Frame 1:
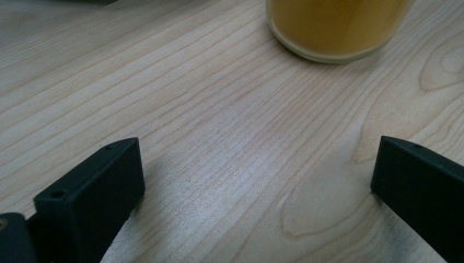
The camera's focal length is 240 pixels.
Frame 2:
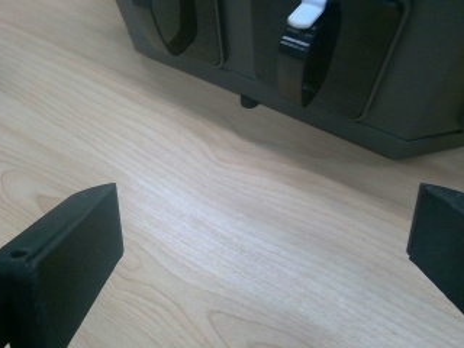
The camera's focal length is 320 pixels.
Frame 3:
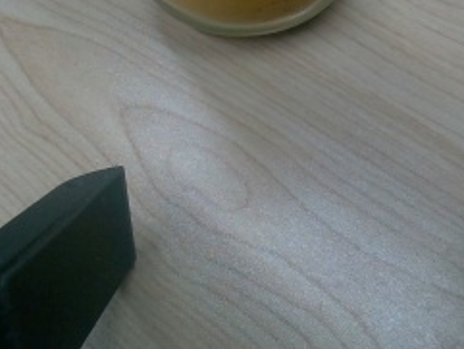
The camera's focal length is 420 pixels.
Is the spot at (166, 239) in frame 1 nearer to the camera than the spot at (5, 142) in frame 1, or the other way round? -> Pretty sure it's the spot at (166, 239) in frame 1.
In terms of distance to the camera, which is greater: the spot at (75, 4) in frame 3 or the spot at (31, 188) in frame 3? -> The spot at (75, 4) in frame 3 sits farther back.
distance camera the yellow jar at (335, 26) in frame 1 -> It's 11.2 centimeters away.
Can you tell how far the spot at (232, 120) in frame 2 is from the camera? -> That's 24.9 centimeters.
